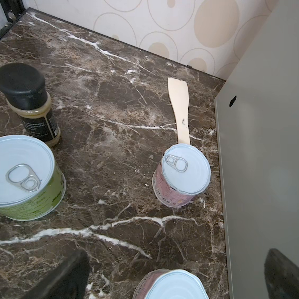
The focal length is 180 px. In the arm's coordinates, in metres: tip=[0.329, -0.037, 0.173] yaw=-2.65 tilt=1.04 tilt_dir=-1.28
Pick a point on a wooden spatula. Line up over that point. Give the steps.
Wooden spatula: at (179, 110)
Going straight down, the gripper lands at: (132, 269)
Gap right in the picture ~ 0.069 m
Gap up in the picture ~ 0.276 m
Picture right, in the arm's axes = (cos(yaw), sin(yaw)) = (cos(-2.65), sin(-2.65)) = (-0.882, -0.472)
Picture up, in the arm's axes = (-sin(yaw), cos(yaw)) = (0.472, -0.882)
Move = gap right * picture right + gap up * picture up = 0.069 * (-0.882, -0.472) + 0.276 * (0.472, -0.882) = (0.069, -0.276) m
New position = tip + move = (0.329, -0.037) + (0.069, -0.276) = (0.398, -0.313) m
Distance to move = sqrt(0.069**2 + (-0.276)**2) = 0.284 m
Lined up to begin with (within 0.02 m)? 0.284 >= 0.02, so no
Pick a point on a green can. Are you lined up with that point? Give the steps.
Green can: at (12, 179)
Going straight down, the gripper lands at: (132, 269)
Gap right in the picture ~ -0.136 m
Gap up in the picture ~ 0.073 m
Picture right, in the arm's axes = (cos(yaw), sin(yaw)) = (cos(-2.65), sin(-2.65)) = (-0.882, -0.472)
Picture up, in the arm's axes = (-sin(yaw), cos(yaw)) = (0.472, -0.882)
Move = gap right * picture right + gap up * picture up = -0.136 * (-0.882, -0.472) + 0.073 * (0.472, -0.882) = (0.154, 0.000) m
New position = tip + move = (0.329, -0.037) + (0.154, 0.000) = (0.483, -0.037) m
Distance to move = sqrt(0.154**2 + 0.000**2) = 0.154 m
Lined up (within 0.02 m)? 0.154 >= 0.02, so no
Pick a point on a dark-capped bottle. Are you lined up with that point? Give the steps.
Dark-capped bottle: at (31, 101)
Going straight down, the gripper lands at: (132, 269)
Gap right in the picture ~ -0.134 m
Gap up in the picture ~ 0.142 m
Picture right, in the arm's axes = (cos(yaw), sin(yaw)) = (cos(-2.65), sin(-2.65)) = (-0.882, -0.472)
Picture up, in the arm's axes = (-sin(yaw), cos(yaw)) = (0.472, -0.882)
Move = gap right * picture right + gap up * picture up = -0.134 * (-0.882, -0.472) + 0.142 * (0.472, -0.882) = (0.185, -0.062) m
New position = tip + move = (0.329, -0.037) + (0.185, -0.062) = (0.514, -0.099) m
Distance to move = sqrt(0.185**2 + (-0.062)**2) = 0.195 m
Lined up (within 0.02 m)? 0.195 >= 0.02, so no
